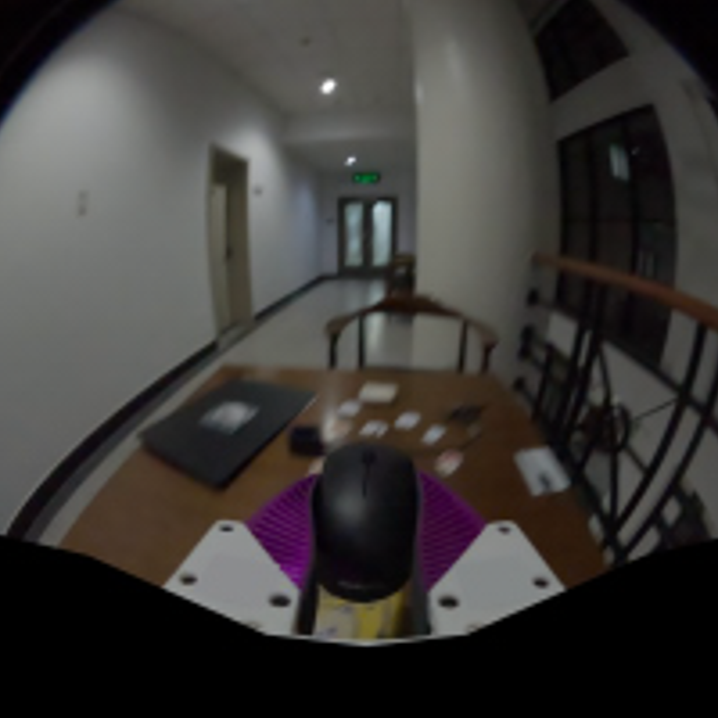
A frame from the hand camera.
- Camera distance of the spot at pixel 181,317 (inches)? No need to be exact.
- 92 in
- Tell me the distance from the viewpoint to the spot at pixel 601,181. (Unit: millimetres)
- 3159 mm
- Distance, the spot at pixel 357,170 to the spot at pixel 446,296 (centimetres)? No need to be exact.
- 560 cm
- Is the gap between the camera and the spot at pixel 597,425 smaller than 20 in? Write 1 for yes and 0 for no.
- 0
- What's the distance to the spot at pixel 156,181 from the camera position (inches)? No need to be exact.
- 63 in
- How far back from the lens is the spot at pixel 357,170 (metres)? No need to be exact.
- 5.79 m
